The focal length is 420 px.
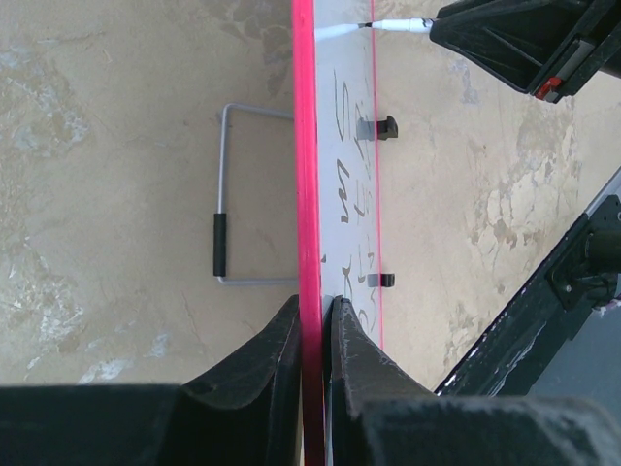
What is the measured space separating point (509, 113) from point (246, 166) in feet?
1.17

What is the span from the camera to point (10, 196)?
0.990 ft

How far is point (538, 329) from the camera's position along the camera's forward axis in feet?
1.75

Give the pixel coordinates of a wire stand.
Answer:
(223, 204)

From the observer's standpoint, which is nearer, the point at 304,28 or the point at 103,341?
the point at 304,28

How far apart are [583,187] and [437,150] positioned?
290 millimetres

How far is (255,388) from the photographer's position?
7.2cm

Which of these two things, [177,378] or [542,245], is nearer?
[177,378]

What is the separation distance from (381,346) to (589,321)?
1.213ft

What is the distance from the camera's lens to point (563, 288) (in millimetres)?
554

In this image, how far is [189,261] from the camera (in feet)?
1.16

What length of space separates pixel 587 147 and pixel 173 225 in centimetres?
59.1

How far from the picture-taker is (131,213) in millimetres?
334

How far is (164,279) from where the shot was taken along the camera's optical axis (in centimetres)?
34.4

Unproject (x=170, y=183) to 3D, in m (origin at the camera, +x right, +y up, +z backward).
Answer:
(-0.112, 0.039, -0.346)

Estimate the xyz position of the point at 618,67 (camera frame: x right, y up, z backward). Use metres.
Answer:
(0.191, 0.103, -0.243)

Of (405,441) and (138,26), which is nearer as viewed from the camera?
(405,441)

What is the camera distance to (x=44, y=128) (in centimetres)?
31.0
